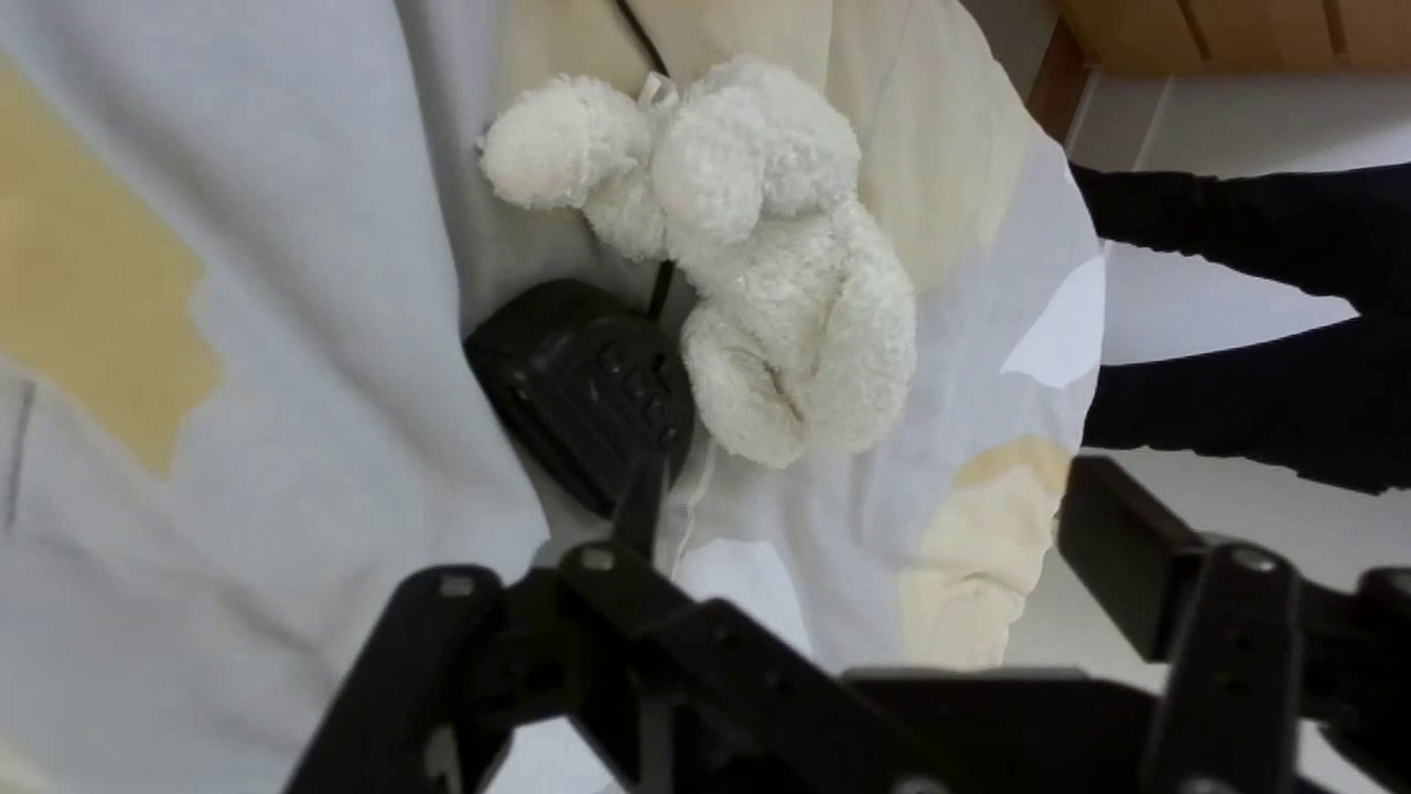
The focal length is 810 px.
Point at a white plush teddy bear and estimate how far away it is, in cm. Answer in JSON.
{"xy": [708, 174], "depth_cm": 24.9}
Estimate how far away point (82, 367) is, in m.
0.199
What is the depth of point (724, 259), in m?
0.299
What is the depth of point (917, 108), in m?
0.400
